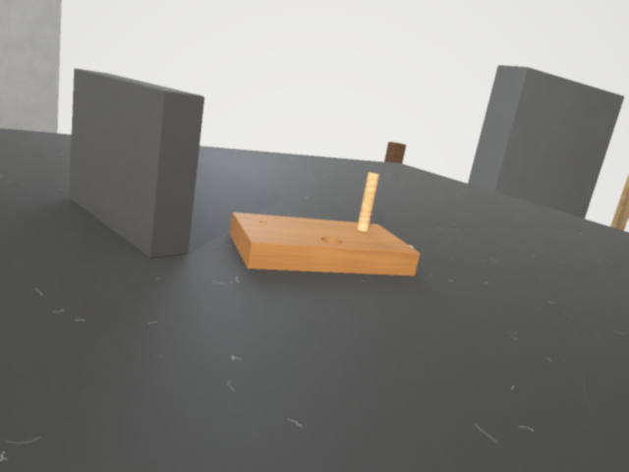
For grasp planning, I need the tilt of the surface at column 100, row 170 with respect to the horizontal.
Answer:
about 90 degrees
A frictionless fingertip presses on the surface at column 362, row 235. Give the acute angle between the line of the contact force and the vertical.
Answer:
about 1 degree
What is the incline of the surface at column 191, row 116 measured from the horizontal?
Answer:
about 90 degrees
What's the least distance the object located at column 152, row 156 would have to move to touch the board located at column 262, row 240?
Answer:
about 34 millimeters
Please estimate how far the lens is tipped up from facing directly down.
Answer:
about 74 degrees
